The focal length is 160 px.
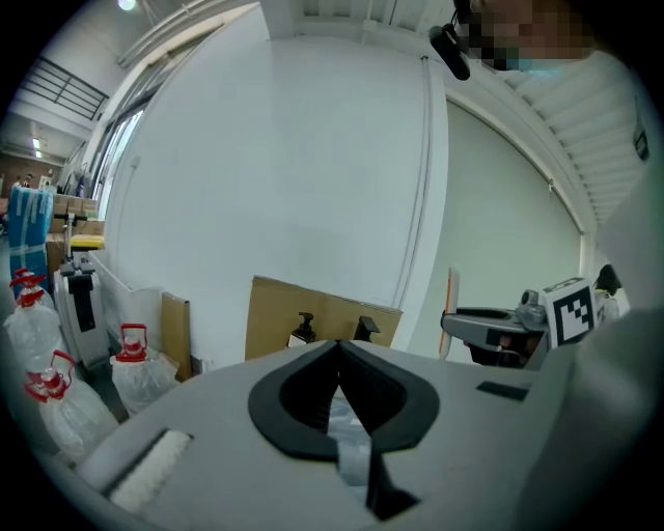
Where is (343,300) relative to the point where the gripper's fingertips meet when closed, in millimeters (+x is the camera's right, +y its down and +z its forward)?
(29, 85, 480)

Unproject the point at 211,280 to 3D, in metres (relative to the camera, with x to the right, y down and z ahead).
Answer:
(-0.549, 0.073, 0.593)

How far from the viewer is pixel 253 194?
57.1cm

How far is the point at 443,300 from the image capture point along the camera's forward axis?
735mm

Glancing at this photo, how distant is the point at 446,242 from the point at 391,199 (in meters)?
0.409

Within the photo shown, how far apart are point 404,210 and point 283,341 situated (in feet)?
2.424

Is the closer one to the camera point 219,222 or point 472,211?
point 219,222

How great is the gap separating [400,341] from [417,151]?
0.860m

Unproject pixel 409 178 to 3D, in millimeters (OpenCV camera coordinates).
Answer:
(323, -369, 587)

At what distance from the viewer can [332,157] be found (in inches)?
22.38

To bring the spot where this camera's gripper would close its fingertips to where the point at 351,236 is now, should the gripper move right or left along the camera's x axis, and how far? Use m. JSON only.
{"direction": "right", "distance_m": 0.058}

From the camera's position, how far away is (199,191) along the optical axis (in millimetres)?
562

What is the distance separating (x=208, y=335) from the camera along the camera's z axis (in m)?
0.611

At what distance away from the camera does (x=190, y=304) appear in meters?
0.599

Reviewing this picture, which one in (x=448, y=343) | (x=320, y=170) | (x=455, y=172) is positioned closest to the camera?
(x=448, y=343)

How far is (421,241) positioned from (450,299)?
1.571 feet

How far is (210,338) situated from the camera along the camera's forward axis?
0.612 metres

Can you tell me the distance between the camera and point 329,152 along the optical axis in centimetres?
56.7

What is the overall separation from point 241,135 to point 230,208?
373mm

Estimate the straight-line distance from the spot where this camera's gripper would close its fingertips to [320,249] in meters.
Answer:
0.500

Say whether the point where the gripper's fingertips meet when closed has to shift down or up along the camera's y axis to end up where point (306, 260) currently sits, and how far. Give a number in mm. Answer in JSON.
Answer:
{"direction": "up", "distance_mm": 67}

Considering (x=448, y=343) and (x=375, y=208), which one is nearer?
(x=448, y=343)

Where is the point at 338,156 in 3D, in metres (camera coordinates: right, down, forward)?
(0.019, -0.447, 0.569)

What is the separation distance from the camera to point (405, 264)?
1.991ft

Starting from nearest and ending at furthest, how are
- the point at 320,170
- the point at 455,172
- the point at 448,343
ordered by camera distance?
the point at 448,343, the point at 320,170, the point at 455,172

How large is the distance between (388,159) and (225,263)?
2.714ft
